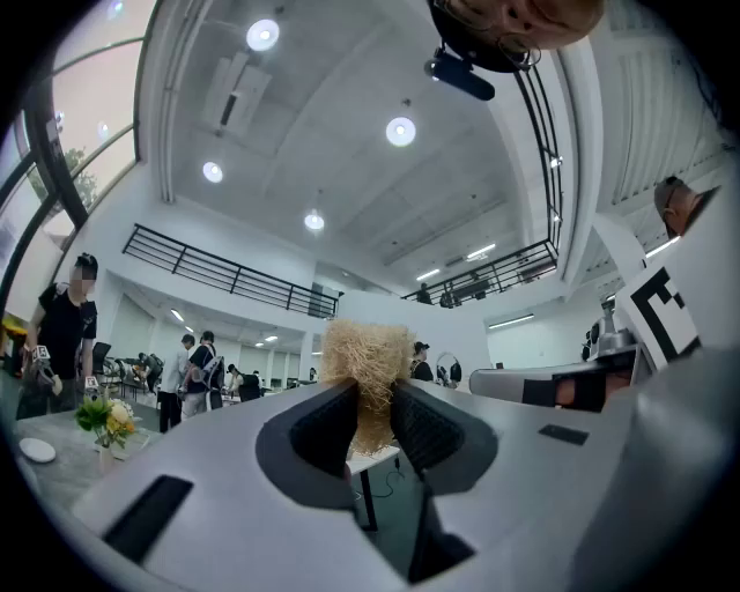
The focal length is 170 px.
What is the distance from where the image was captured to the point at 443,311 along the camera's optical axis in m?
2.97

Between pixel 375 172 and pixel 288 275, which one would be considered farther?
pixel 288 275

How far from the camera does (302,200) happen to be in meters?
4.89

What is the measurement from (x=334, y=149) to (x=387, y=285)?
5.67 m

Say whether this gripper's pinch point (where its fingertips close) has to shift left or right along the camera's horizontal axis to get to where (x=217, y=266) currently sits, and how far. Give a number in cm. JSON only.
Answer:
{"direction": "left", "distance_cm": 379.7}

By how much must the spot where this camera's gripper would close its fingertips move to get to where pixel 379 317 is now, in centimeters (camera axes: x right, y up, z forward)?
(17.5, -52.9, 390.5)

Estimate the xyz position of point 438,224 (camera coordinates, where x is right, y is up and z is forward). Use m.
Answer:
(2.475, 2.509, 5.995)

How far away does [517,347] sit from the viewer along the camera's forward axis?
389.5 cm

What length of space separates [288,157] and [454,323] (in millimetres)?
5430

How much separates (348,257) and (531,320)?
6413 millimetres

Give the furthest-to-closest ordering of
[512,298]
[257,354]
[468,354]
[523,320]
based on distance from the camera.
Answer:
[257,354], [523,320], [512,298], [468,354]

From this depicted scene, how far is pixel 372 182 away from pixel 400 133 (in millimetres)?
2215

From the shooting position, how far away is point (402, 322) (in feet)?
11.49

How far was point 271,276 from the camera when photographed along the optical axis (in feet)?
14.43

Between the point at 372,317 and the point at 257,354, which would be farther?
the point at 257,354

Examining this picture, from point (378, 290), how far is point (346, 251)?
96.71 inches

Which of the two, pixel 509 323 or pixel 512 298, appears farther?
pixel 509 323

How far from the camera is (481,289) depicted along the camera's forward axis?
13.755 feet

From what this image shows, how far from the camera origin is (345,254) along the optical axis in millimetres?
6593

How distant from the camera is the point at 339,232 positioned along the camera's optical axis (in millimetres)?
6489

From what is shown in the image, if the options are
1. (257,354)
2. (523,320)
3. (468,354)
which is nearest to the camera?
(468,354)

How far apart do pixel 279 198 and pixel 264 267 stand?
2.26 meters

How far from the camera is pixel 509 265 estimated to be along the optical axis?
3.85m

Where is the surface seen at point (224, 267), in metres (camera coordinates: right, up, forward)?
(-3.677, 0.620, 3.584)

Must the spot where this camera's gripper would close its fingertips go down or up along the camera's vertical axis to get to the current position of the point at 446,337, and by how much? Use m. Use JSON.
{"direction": "down", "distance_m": 0.700}

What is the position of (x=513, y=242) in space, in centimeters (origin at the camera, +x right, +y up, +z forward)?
(623.5, 221.0, 626.8)

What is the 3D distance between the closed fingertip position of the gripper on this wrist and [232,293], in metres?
4.85
